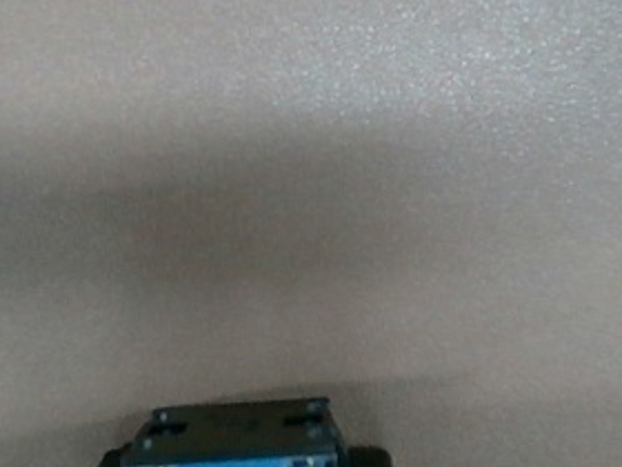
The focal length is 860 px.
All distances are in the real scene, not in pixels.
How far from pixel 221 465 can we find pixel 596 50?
0.316 feet

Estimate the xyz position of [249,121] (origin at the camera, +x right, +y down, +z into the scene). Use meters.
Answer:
(-0.011, -0.020, 0.154)

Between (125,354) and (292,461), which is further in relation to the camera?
(125,354)

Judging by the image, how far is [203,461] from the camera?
138 millimetres

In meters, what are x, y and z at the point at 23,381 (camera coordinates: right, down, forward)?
(-0.053, 0.027, 0.159)

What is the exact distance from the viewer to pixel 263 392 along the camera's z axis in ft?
0.52

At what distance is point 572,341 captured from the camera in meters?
0.16

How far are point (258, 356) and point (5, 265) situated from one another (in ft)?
0.16

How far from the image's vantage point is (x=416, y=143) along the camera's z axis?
15.4 cm

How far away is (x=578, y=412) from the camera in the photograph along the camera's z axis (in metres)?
0.16

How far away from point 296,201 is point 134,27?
4.3 cm

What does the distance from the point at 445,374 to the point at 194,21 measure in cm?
7.8

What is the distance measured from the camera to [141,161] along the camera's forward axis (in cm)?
15.4

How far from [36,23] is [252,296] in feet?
0.20

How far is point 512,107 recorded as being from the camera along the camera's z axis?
0.504 ft

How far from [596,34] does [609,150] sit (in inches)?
0.82

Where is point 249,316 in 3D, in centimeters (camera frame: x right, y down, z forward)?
(-1.1, 1.5, 15.8)

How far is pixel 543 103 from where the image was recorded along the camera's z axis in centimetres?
15.3

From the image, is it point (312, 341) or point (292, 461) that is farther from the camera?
point (312, 341)

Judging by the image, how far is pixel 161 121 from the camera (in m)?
0.15
